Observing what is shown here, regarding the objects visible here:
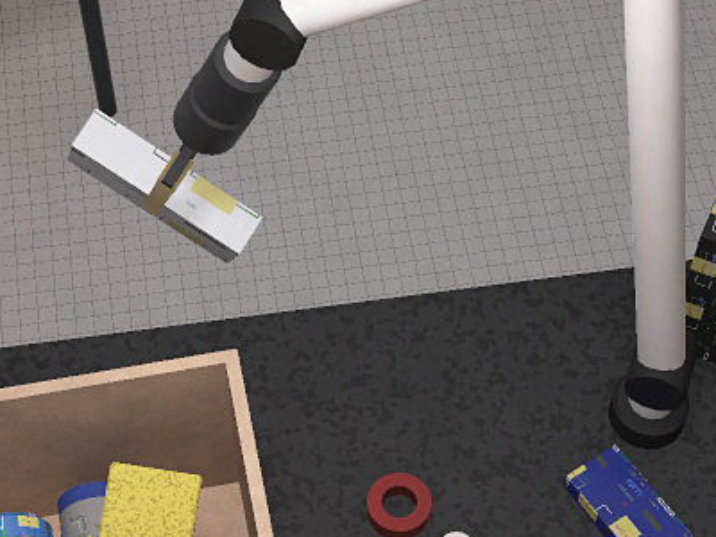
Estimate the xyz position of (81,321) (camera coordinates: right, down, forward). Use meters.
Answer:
(-0.394, 0.075, 2.461)

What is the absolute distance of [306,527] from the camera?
1.56 m

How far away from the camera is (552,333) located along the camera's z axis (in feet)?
5.50

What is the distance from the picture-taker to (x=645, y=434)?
62.21 inches

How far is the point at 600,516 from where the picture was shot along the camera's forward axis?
1544 mm

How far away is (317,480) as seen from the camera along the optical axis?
5.204 ft

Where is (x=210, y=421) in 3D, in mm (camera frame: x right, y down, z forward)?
(-126, 131, 1476)

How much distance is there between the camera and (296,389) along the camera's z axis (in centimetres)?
163.9

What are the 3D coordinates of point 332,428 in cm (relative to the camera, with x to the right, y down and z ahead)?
(-2.4, 15.0, 161.6)

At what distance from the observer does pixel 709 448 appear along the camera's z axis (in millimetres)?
1608

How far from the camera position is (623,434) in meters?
1.60

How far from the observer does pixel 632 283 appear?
1.71 meters
